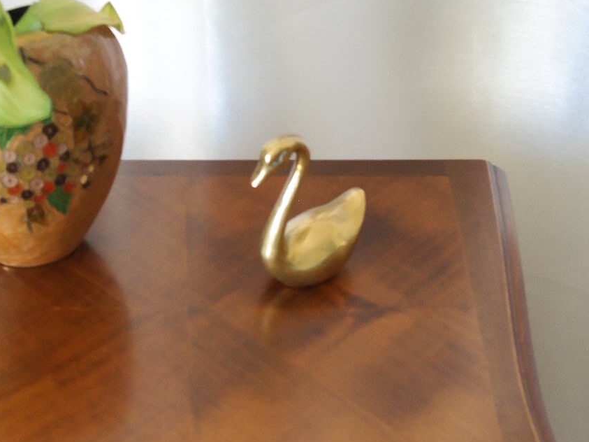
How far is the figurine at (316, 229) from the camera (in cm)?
101.0
